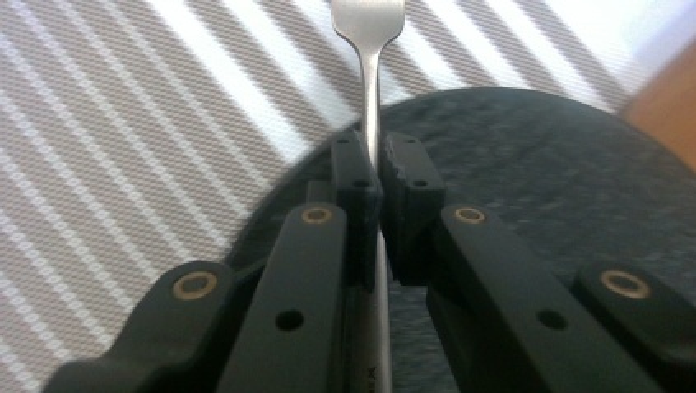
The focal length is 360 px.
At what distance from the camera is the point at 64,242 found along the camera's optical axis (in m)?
0.12

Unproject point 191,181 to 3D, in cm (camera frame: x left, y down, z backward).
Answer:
(5.6, -0.5, -12.9)

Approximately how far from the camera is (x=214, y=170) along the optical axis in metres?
0.13

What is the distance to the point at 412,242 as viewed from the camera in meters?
0.08

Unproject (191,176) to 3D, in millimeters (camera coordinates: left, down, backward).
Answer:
(56, -7, -129)

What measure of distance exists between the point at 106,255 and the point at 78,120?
0.161 ft

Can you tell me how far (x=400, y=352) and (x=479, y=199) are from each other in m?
0.06

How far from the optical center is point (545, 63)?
15.3 cm

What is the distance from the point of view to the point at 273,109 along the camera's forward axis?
135 millimetres

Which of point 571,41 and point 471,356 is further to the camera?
point 571,41

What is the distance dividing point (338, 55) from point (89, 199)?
105mm

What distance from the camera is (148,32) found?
13.3cm

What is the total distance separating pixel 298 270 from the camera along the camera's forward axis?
2.42 inches

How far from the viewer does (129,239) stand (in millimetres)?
124

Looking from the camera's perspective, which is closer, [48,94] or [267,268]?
[267,268]

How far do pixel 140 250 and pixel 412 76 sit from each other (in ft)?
0.40

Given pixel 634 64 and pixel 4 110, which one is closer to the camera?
pixel 4 110

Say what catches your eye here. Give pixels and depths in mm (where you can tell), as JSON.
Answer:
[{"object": "striped placemat", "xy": [124, 138], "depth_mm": 128}, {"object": "metal fork", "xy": [374, 74]}, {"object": "dark round plate", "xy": [545, 183], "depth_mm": 134}]
